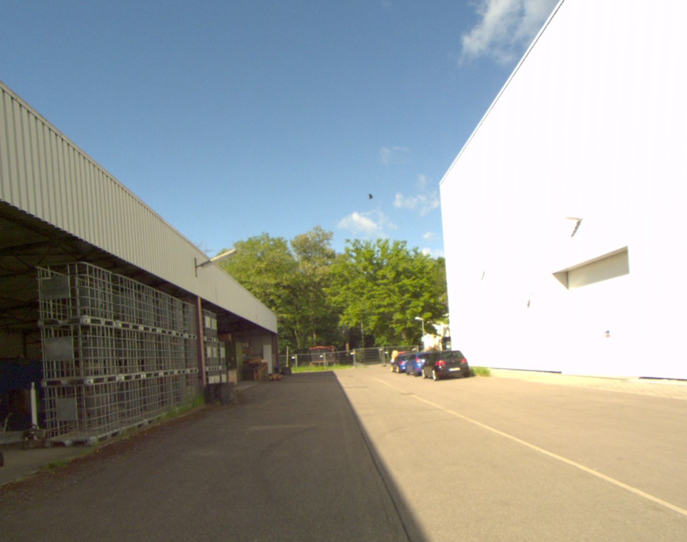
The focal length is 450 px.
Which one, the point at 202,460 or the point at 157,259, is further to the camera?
the point at 157,259

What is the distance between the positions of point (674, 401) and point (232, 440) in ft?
32.9

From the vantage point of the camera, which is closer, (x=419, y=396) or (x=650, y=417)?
(x=650, y=417)

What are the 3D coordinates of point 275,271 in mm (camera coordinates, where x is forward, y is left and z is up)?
(53461, 8134, -120)

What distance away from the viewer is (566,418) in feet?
32.1

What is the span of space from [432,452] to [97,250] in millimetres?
7390

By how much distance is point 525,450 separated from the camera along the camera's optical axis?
285 inches

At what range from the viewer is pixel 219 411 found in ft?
45.2

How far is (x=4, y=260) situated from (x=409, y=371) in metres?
23.0

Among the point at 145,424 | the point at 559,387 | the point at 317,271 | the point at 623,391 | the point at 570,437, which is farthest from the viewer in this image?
the point at 317,271

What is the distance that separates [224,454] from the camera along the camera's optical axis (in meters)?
7.49

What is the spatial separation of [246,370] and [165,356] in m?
21.7

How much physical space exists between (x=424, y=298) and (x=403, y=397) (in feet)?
113

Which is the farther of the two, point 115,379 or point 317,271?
point 317,271

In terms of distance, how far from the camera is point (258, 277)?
49.0m

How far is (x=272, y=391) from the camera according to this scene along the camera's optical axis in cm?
2131

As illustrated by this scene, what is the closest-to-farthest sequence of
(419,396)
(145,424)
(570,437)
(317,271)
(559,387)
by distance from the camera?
(570,437), (145,424), (559,387), (419,396), (317,271)

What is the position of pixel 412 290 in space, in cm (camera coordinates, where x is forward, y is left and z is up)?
(5281, -755, -241)

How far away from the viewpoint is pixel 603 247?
17071mm

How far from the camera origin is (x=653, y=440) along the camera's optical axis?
23.7 ft

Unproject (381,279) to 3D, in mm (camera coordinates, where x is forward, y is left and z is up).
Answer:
(55996, -4377, -1214)

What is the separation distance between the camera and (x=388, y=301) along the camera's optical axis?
51.3 meters

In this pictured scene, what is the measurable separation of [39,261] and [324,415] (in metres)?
10.5
